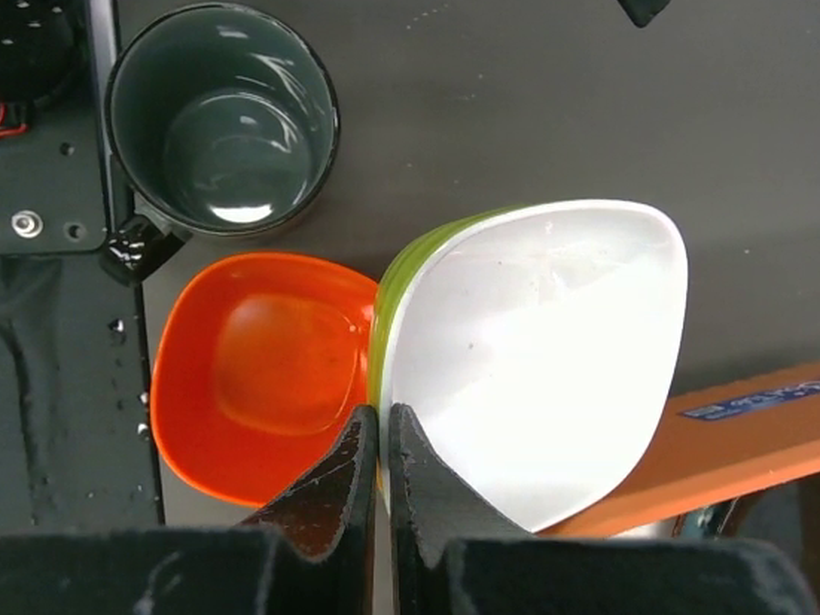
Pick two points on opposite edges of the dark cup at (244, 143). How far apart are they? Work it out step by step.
Physical span ~ 8.6 cm
Opposite edges: (111, 141), (336, 145)
Apparent span = sqrt((336 - 111)**2 + (145 - 141)**2) = 225 px
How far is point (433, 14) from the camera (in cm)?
32.7
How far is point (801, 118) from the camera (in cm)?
38.4
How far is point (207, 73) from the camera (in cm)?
27.5
